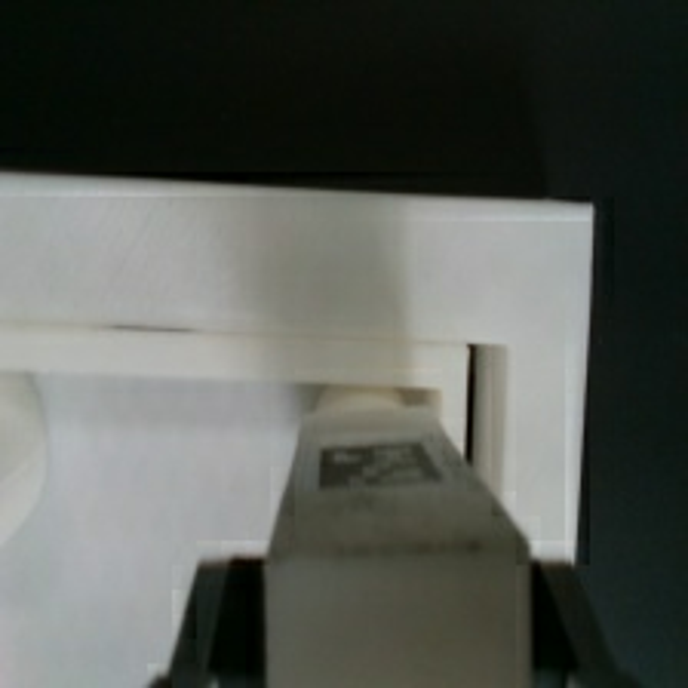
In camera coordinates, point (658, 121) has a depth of 14.3 cm.
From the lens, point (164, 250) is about 11.9 cm away.
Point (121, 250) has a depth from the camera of 11.9 cm.
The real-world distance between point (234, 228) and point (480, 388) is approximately 6.6 cm.
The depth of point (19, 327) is 12.2 cm.
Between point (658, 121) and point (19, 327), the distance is 17.8 cm.
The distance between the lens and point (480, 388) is 12.5 cm.
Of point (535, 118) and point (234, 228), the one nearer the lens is point (234, 228).
